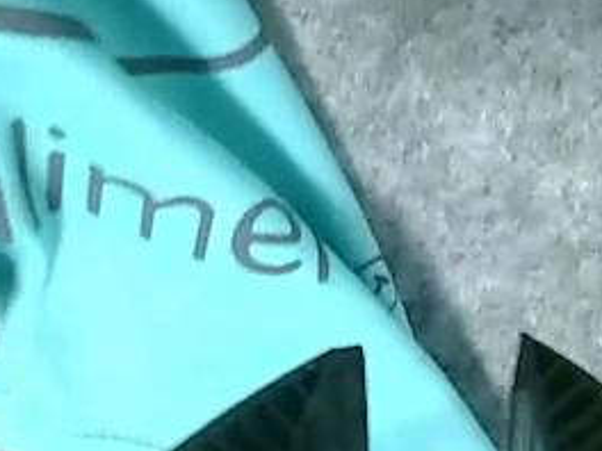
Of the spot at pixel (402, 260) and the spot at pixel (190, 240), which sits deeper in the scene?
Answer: the spot at pixel (402, 260)
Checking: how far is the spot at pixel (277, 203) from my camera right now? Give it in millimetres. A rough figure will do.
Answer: 159 mm
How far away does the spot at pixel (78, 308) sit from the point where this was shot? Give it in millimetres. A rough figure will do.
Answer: 172 mm
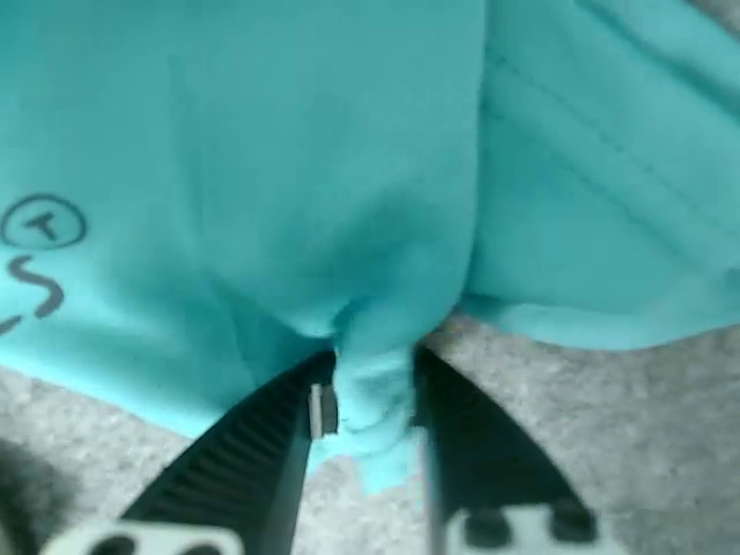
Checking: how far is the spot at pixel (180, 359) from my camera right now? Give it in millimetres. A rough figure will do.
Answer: 119 mm
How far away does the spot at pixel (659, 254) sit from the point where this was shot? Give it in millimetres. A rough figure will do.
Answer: 116 mm
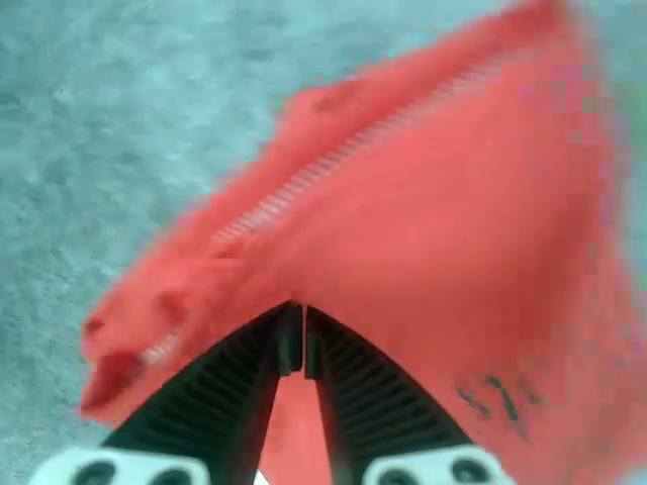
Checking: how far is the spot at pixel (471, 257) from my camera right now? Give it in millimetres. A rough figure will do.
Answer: 132 mm
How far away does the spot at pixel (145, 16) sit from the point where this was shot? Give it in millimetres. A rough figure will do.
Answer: 119 mm
